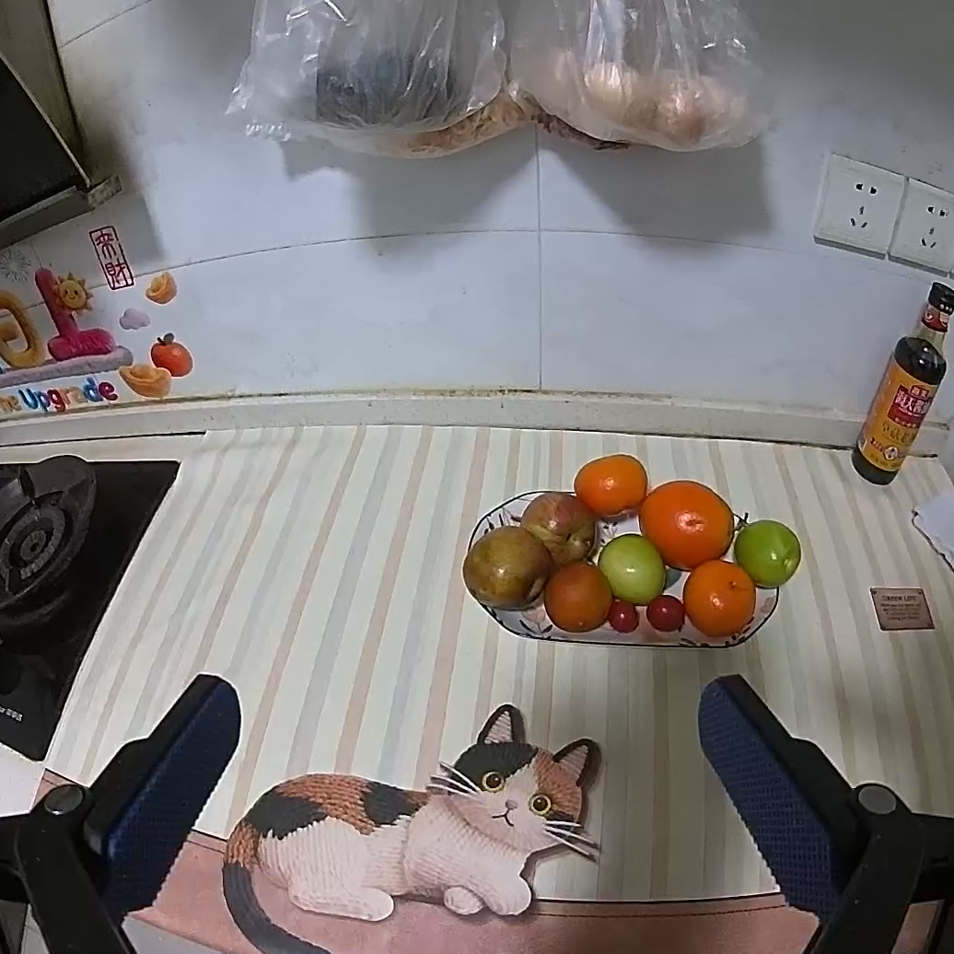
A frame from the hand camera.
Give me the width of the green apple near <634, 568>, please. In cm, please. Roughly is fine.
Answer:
5 cm
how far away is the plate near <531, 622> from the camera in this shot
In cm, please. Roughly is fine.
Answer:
44 cm
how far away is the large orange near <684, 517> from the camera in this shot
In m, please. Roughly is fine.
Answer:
0.42 m
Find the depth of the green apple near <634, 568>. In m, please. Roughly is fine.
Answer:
0.42 m
